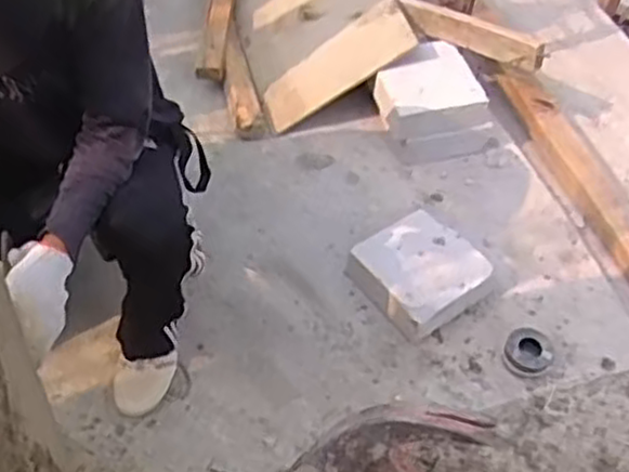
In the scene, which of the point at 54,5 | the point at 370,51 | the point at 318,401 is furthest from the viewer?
the point at 370,51

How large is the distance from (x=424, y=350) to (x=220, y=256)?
45.4 centimetres

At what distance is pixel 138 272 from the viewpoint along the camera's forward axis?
1.155 m

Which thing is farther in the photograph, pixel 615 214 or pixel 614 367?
pixel 615 214

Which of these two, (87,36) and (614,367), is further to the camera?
(614,367)

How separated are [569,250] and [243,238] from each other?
686mm

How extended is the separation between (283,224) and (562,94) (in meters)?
0.860

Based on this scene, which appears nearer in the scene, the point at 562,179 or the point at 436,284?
the point at 436,284

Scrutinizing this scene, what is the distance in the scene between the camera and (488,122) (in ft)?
5.797

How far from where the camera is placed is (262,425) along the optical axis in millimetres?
1351

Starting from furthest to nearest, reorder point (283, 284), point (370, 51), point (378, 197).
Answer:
point (370, 51) → point (378, 197) → point (283, 284)

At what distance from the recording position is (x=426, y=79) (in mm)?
1715

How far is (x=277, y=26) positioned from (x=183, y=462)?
3.878ft

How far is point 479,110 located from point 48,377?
3.425ft

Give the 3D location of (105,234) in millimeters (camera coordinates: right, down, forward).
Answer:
(-289, -2, 1087)

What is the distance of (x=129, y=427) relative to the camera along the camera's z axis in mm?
1324

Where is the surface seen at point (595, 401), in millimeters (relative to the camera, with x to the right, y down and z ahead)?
(517, 303, 1433)

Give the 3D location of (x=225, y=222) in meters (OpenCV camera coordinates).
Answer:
(-0.187, -0.028, 1.650)

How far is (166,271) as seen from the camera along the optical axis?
1135 millimetres

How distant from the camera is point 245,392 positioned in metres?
1.390

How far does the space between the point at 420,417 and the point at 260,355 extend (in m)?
1.129

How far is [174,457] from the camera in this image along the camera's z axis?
4.236 feet

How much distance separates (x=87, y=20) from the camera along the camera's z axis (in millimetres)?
966
